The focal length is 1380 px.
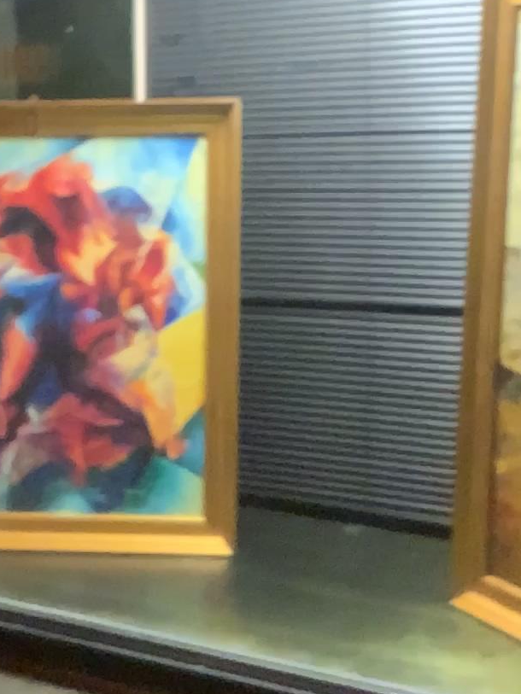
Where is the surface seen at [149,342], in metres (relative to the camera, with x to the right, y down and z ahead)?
(-0.23, -0.01, 2.82)

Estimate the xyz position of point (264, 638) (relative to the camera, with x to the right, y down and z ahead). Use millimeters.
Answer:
(7, 446, 2194)

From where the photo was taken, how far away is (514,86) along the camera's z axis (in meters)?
2.34

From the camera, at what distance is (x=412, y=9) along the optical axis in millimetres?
2798

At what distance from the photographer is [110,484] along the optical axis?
2863 millimetres

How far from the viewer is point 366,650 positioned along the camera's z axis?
7.18ft

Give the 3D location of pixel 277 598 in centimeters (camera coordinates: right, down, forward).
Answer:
(3, 44, 246)

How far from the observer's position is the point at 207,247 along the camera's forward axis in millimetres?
2947

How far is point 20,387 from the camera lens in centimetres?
288

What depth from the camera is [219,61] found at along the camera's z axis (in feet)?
10.1

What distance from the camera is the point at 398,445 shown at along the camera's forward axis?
9.69ft

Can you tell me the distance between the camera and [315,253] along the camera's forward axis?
302cm
